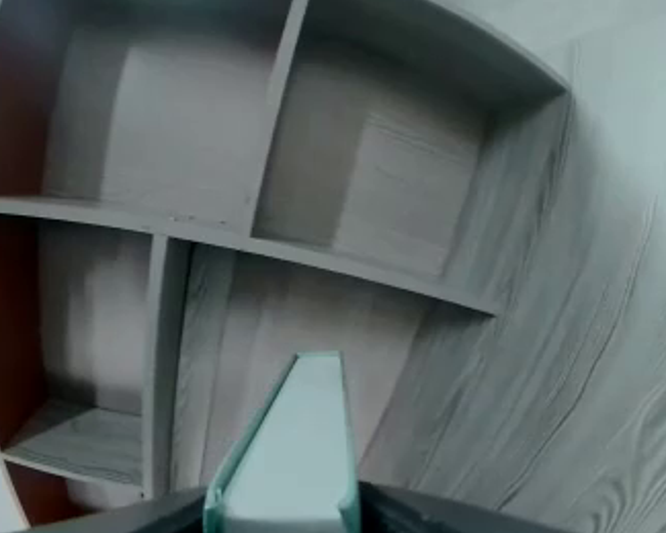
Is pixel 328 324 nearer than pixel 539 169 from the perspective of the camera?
No

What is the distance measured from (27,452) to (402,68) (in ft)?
2.203

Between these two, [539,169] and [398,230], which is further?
[398,230]

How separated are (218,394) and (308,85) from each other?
1.390 ft

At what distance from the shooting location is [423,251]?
1.405 feet

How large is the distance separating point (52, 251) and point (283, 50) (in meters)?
0.359

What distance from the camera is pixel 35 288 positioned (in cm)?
30.8

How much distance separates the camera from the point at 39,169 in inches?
11.22

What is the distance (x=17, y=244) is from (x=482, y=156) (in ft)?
1.964

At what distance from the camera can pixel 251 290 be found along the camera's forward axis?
383 mm

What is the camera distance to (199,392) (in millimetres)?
388

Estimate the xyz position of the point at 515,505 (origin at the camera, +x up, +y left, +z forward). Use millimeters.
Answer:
(-199, -171, 204)

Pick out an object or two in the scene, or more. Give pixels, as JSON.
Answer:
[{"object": "book", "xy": [294, 515]}]

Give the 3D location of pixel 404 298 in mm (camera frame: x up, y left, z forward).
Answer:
(-43, -101, 433)

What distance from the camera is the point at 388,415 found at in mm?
443

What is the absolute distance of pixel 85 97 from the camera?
293mm

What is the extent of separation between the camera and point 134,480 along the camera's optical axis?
0.264 m
